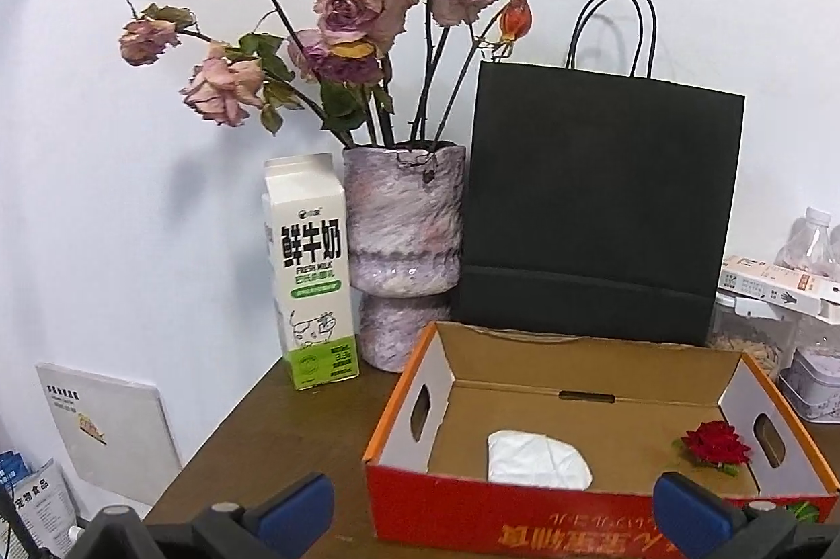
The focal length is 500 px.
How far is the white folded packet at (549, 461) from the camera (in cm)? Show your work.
Real span ≈ 8.2 cm
Edge pixels: (487, 455), (588, 465)
Span in pixels = √((588 - 487)² + (465 - 455)²) = 101 px
Depth = focal length · real span / span in pixels = 500 · 8.2 / 101 = 40.6 cm
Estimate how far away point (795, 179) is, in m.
0.498
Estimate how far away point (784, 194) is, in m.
0.509
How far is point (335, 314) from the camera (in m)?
0.480
